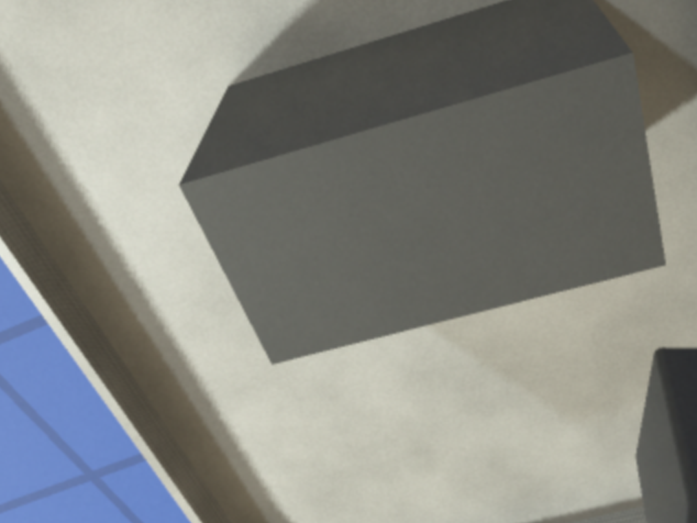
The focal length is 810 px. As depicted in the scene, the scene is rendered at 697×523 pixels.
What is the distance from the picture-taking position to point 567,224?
0.502 feet

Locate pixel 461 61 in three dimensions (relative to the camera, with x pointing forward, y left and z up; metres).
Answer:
(0.158, -0.022, 0.039)

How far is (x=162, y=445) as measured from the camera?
25.2 centimetres

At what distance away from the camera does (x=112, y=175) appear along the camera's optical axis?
0.211 m

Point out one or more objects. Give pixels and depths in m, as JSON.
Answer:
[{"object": "block", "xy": [430, 175], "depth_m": 0.149}, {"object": "tray", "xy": [136, 292], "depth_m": 0.230}]

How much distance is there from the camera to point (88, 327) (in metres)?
0.232

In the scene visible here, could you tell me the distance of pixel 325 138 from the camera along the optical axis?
0.148 meters

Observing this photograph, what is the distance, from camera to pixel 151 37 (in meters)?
0.192

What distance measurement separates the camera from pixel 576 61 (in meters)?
0.139

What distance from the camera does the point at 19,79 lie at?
0.199 meters
